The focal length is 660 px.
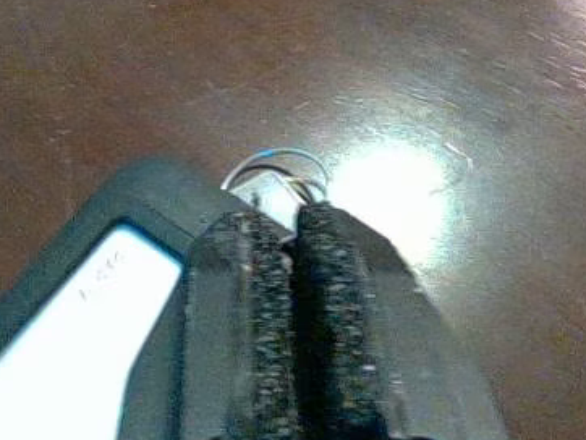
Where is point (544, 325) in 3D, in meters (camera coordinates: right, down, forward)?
(0.043, 0.018, 0.119)

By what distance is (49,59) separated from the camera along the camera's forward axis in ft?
0.492

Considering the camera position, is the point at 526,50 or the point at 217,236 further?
the point at 526,50

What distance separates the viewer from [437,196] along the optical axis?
13.2 cm

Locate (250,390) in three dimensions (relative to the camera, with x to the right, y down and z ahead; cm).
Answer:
(-0.5, 1.8, 7.0)

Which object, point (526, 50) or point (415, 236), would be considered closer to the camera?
point (415, 236)

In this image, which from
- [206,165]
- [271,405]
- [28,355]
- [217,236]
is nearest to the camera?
[271,405]

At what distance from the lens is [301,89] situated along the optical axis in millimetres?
143

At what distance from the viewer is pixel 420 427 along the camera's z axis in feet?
0.228

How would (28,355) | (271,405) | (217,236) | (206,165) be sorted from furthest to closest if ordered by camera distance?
(206,165) → (28,355) → (217,236) → (271,405)

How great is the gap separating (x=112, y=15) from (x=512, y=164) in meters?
0.099

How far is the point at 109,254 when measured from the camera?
0.394 ft

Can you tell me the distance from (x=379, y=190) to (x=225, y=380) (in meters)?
0.070

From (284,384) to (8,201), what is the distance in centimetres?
8.5

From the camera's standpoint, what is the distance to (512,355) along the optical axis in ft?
0.382

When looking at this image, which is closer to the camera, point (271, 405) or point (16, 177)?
point (271, 405)

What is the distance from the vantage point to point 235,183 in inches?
5.23

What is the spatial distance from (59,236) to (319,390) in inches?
2.79

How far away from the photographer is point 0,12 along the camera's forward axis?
6.28 inches

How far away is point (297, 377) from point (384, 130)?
7.4 cm

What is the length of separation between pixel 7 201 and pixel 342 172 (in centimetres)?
7.0

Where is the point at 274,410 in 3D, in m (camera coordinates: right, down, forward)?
(-0.002, 0.019, 0.069)

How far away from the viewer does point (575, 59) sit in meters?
0.148
